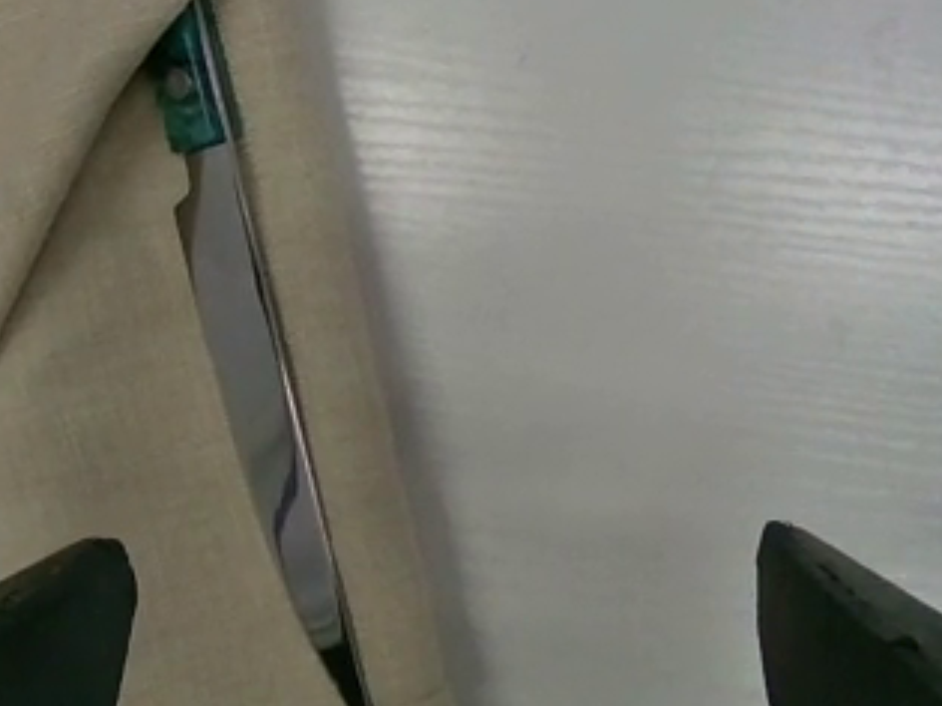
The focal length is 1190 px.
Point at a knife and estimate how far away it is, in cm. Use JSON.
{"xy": [261, 432], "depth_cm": 23.2}
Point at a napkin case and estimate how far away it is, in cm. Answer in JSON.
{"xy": [58, 43], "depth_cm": 21.3}
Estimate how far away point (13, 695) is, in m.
0.11
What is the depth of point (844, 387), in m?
0.23
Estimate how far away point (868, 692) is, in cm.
10.8
